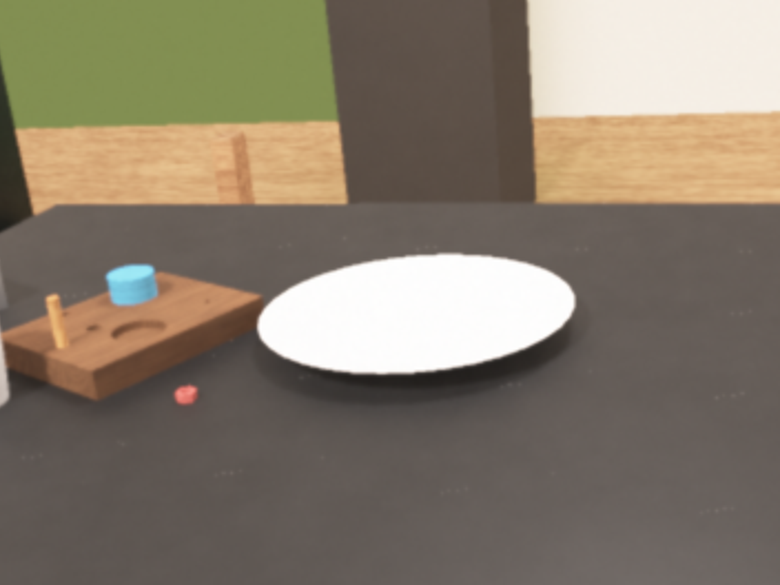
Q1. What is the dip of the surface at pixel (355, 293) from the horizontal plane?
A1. 19°

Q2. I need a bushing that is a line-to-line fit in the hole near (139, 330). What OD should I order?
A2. 5 centimetres

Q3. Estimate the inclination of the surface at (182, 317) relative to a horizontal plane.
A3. 2°

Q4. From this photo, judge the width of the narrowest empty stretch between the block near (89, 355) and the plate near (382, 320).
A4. 1 centimetre

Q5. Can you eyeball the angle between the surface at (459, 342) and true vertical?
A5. 88°

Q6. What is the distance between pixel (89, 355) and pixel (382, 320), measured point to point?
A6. 24 centimetres

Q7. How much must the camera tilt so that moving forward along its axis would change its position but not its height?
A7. 20°

